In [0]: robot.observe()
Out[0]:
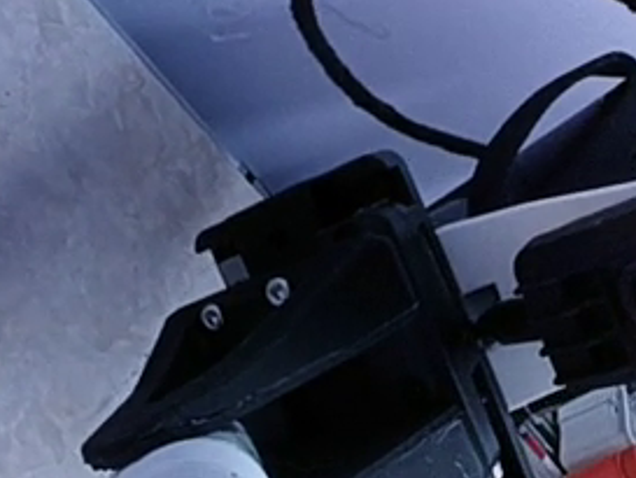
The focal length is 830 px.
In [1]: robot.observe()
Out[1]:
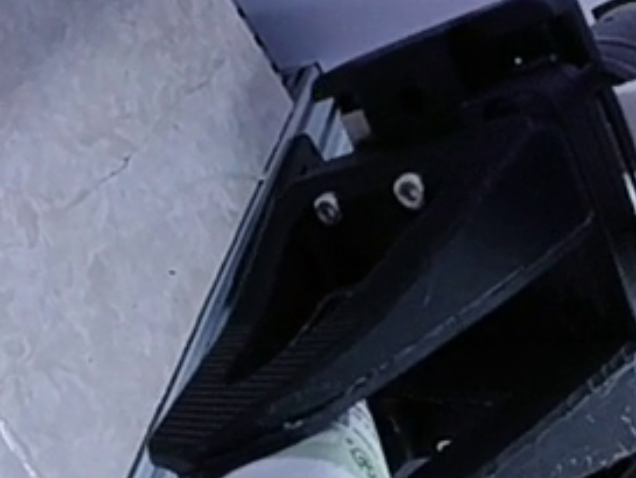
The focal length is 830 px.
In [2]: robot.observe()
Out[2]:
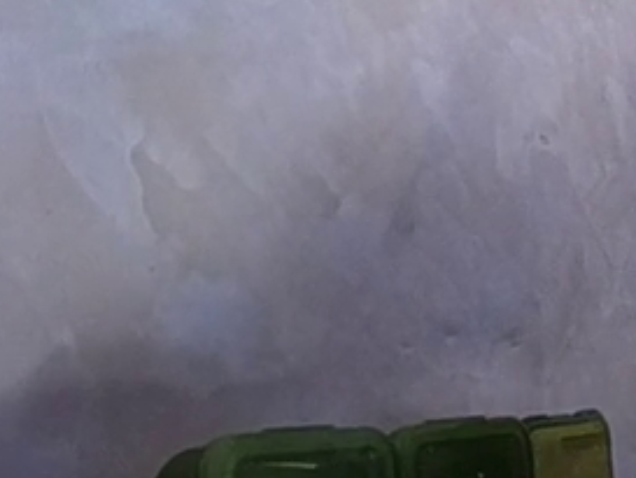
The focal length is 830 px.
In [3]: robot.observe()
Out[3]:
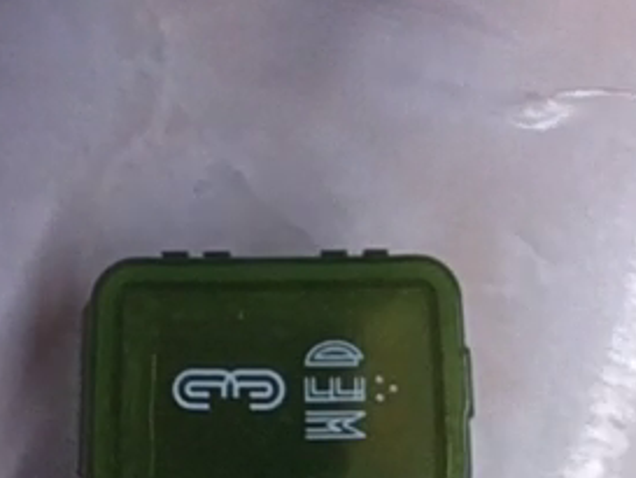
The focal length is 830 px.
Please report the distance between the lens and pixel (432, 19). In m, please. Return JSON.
{"answer_m": 0.126}
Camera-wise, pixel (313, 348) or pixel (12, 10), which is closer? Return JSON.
{"answer": "pixel (313, 348)"}
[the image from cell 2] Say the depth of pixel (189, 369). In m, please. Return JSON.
{"answer_m": 0.118}
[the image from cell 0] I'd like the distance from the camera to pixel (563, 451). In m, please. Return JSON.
{"answer_m": 0.922}
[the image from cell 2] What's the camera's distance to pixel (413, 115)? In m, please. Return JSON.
{"answer_m": 0.164}
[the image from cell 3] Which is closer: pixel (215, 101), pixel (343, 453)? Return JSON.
{"answer": "pixel (343, 453)"}
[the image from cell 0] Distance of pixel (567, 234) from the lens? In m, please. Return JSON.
{"answer_m": 0.162}
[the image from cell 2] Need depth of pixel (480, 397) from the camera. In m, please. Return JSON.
{"answer_m": 0.156}
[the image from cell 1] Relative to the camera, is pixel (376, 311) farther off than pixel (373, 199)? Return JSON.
{"answer": false}
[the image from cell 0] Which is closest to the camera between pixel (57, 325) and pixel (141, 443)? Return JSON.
{"answer": "pixel (141, 443)"}
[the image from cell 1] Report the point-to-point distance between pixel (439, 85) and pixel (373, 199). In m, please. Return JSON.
{"answer_m": 0.026}
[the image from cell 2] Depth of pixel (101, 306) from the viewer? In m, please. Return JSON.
{"answer_m": 0.111}
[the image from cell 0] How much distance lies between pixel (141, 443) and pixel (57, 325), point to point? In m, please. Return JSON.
{"answer_m": 0.308}
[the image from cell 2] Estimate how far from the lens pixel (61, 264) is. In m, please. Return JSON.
{"answer_m": 0.109}
